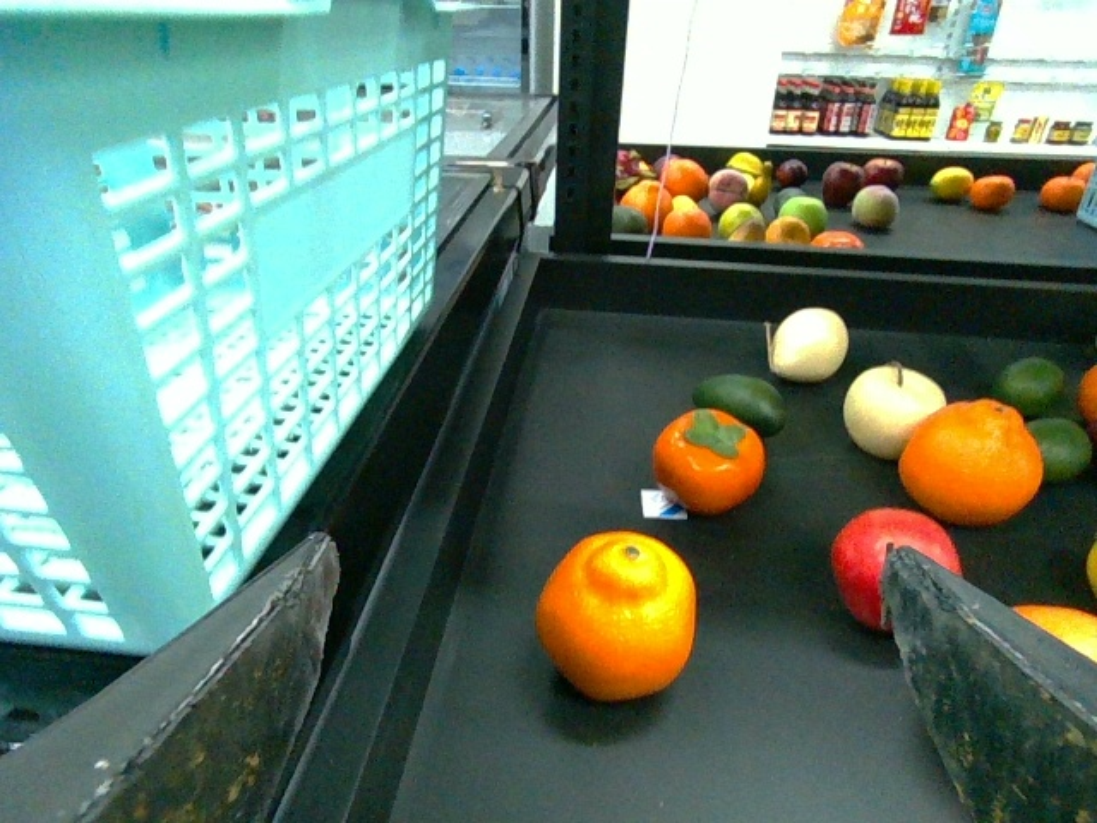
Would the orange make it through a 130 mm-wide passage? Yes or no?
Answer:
yes
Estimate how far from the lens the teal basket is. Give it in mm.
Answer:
213 mm
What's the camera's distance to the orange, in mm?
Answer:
406 mm
